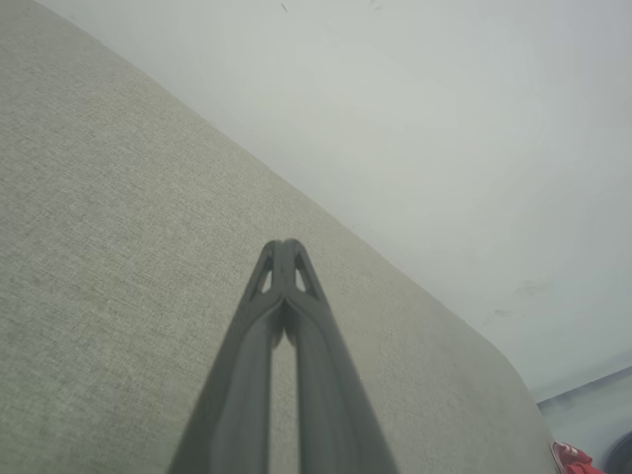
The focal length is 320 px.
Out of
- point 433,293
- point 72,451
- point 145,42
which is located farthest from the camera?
point 433,293

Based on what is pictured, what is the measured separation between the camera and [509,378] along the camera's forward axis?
0.531 metres

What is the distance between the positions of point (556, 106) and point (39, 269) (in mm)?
744

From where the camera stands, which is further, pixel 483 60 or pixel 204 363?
pixel 483 60

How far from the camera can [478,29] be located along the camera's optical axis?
50.5 cm

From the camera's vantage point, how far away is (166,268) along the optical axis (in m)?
0.213

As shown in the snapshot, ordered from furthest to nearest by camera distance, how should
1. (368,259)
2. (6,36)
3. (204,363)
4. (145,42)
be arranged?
1. (145,42)
2. (368,259)
3. (6,36)
4. (204,363)

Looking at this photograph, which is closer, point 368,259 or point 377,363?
point 377,363

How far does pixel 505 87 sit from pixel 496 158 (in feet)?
0.428

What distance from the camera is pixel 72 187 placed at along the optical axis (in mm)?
200

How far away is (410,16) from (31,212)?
1.829 feet

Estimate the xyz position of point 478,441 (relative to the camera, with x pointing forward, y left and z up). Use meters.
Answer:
(0.341, -0.166, -0.210)

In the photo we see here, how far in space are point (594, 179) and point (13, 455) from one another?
0.879 metres

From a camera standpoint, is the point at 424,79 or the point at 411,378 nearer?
the point at 411,378

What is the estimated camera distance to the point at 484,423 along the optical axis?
0.375 m

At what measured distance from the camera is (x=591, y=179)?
648mm

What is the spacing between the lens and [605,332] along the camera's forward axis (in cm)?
90.6

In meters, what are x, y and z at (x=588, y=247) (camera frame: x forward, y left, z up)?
(0.743, -0.610, -0.024)

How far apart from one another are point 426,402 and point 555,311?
73.8 cm

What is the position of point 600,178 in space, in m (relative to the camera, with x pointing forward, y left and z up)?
(0.648, -0.562, 0.116)

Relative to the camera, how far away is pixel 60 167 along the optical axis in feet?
0.668

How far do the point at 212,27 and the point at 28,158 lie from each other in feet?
1.395

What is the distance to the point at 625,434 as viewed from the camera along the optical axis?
3.101 feet
